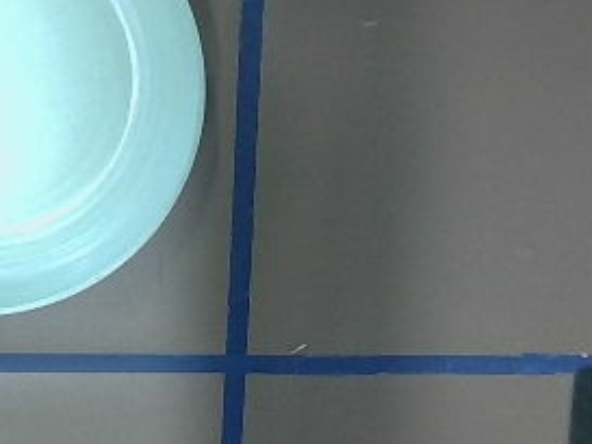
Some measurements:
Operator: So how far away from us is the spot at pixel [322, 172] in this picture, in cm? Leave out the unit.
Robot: 45.4
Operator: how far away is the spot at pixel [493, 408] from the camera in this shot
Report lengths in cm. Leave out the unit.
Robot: 51.0
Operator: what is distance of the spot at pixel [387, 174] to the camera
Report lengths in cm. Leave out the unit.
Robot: 45.9
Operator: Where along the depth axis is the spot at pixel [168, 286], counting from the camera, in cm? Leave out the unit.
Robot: 46.5
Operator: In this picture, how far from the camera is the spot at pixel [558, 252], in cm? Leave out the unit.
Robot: 48.3
